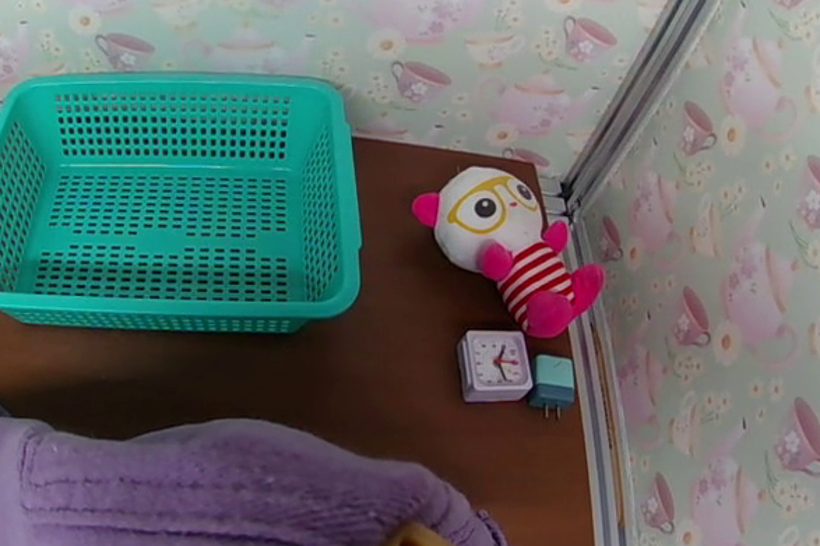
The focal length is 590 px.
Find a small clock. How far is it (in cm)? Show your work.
Pixel: (493, 363)
Edges: (495, 331), (495, 402)
Apparent span = 402 - 331 = 71 px
Real span: about 6.7 cm
Distance from the camera = focal length * real span / apparent span = 590 * 6.7 / 71 = 55.7 cm
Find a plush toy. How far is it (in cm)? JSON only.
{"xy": [500, 246], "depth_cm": 54.6}
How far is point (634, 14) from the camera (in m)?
0.54
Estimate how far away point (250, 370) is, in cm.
50.3
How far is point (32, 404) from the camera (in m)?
0.44
